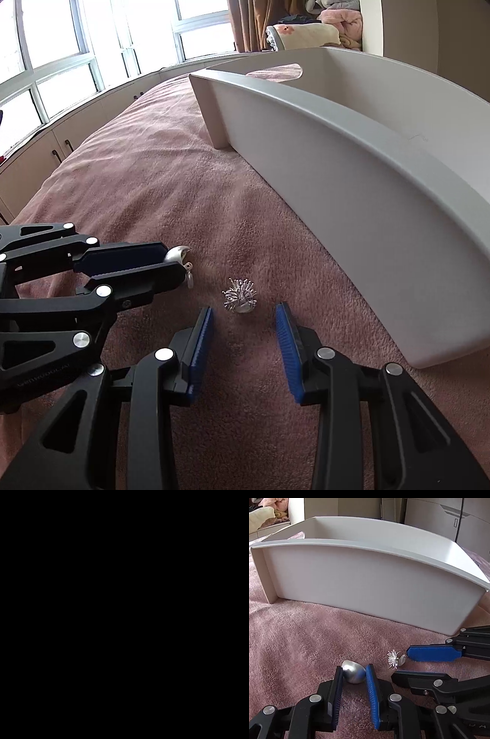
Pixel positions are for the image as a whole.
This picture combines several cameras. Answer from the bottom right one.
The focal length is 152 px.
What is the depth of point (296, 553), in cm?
14.6
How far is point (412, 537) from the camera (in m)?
0.225
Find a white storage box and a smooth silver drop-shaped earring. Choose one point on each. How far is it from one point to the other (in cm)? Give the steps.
White storage box: pixel (370, 590), depth ~ 16.4 cm
Smooth silver drop-shaped earring: pixel (353, 671), depth ~ 12.0 cm
Offset across the image ~ 8.1 cm
Depth offset = 16.4 - 12.0 = 4.4 cm
Straight-line distance = sqrt(offset across the image**2 + depth offset**2) = sqrt(8.1**2 + 4.4**2) = 9.2 cm
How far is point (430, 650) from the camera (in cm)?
13.6
